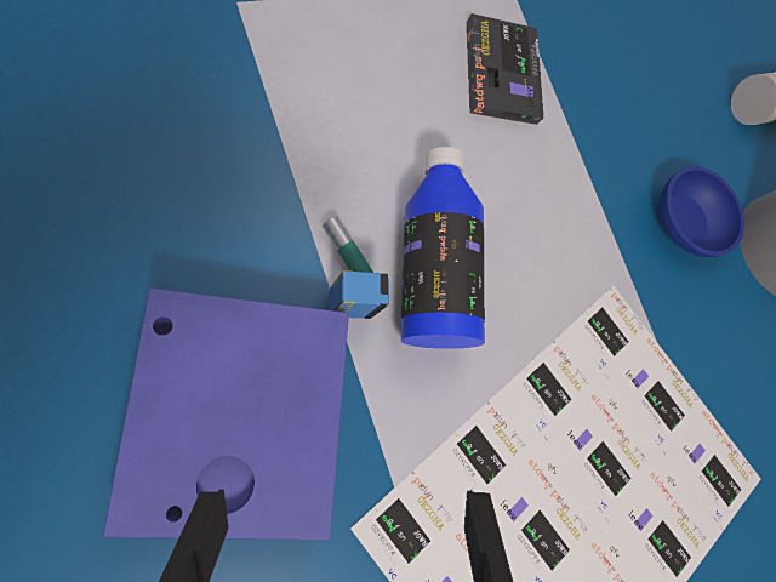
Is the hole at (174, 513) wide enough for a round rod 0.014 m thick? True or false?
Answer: False.
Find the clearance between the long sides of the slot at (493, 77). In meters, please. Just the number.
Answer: 0.010
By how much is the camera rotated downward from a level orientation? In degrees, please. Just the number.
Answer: 69
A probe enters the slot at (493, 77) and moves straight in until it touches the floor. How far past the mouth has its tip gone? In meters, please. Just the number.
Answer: 0.008
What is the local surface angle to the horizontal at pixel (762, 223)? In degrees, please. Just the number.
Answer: 89
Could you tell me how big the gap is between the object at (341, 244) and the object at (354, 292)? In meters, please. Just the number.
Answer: 0.004
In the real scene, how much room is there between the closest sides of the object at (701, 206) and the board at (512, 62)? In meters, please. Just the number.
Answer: 0.128
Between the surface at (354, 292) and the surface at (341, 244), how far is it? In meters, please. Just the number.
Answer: 0.059
